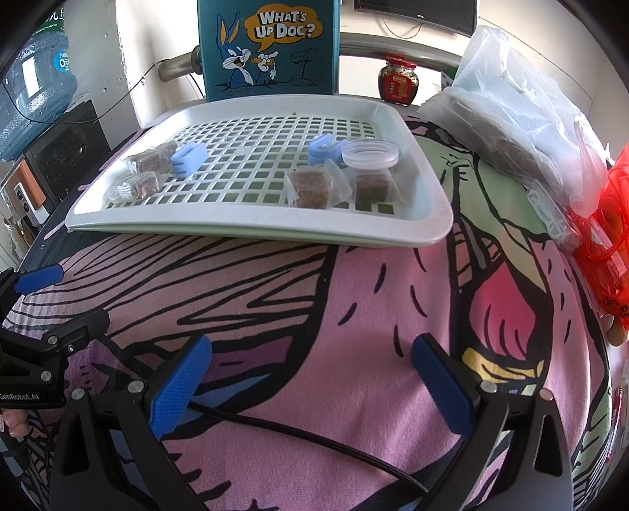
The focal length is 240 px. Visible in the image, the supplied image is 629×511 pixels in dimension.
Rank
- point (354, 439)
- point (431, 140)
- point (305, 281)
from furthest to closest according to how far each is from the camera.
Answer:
1. point (431, 140)
2. point (305, 281)
3. point (354, 439)

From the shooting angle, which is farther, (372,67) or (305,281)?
(372,67)

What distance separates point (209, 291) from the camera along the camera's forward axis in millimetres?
131

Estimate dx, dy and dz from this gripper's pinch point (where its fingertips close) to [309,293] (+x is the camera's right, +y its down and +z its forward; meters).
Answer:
(-0.002, -0.021, 0.002)

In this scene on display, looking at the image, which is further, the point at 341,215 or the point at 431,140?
the point at 431,140

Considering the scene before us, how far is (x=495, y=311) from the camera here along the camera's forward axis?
4.63 inches

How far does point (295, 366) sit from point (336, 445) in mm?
43

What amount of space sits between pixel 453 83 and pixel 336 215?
0.392 metres

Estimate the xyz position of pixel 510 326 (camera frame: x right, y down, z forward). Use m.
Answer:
(0.127, 0.039, 0.111)

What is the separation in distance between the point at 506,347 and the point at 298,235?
139 mm

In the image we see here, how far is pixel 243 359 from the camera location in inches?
4.27

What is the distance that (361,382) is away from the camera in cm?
10.1

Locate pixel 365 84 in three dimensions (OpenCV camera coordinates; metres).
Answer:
(0.124, -0.421, 0.437)

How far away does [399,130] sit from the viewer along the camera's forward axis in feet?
0.633

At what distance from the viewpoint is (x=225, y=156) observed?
0.673 ft

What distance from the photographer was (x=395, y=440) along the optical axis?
82 millimetres

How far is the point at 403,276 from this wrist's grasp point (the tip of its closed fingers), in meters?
0.061

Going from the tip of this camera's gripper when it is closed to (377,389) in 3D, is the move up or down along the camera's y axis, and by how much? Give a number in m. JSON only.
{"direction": "down", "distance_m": 0.021}

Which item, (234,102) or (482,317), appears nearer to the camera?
(482,317)

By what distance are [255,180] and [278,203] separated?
0.037 m

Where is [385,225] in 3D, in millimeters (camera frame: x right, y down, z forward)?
(36, -20, 112)

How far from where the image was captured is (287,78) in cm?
33.9

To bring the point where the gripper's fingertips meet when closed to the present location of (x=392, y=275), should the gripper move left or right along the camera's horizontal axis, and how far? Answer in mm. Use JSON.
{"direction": "right", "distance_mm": 46}

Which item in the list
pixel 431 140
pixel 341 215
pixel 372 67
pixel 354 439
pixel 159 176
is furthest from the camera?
pixel 372 67

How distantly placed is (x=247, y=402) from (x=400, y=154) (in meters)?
0.208

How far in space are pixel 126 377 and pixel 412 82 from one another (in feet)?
1.840

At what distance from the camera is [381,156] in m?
0.141
